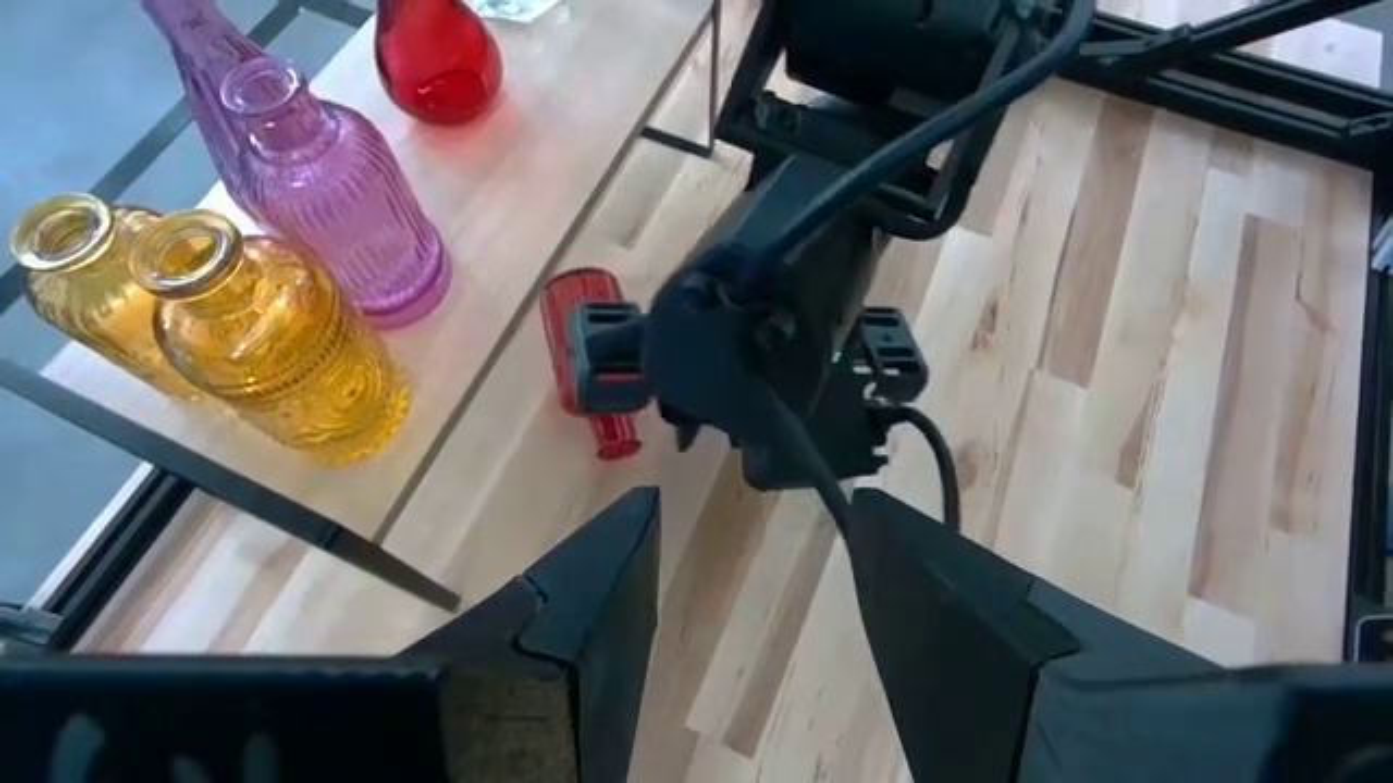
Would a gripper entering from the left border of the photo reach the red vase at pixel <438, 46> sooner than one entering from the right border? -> Yes
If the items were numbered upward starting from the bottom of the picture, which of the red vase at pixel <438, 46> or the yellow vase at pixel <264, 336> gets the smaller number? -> The yellow vase
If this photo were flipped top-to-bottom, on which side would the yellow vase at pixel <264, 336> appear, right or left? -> Left
